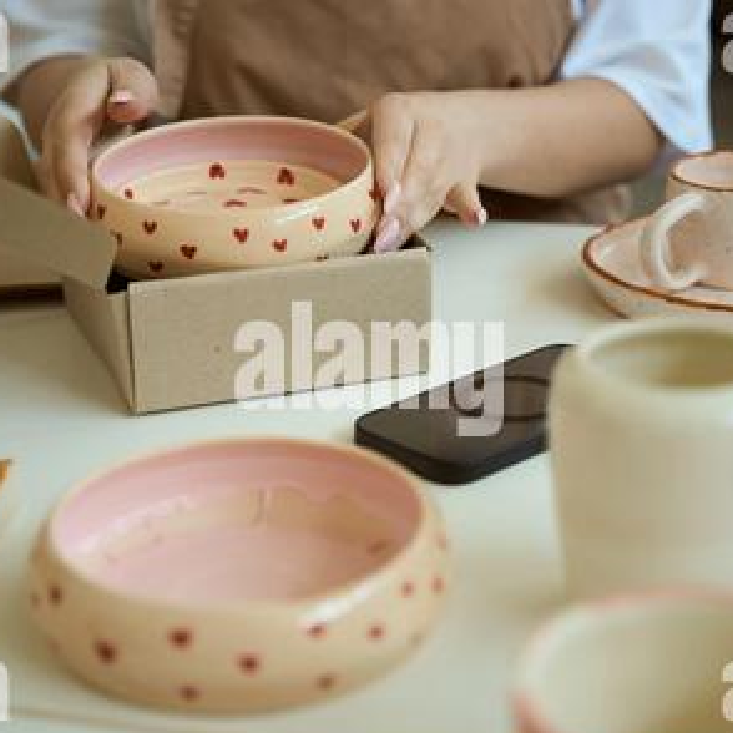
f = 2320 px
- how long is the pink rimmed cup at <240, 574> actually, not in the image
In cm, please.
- 16.1 cm
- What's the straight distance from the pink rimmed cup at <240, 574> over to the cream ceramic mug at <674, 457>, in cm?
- 18.9 cm
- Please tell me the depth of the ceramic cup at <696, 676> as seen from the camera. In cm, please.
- 81.2 cm
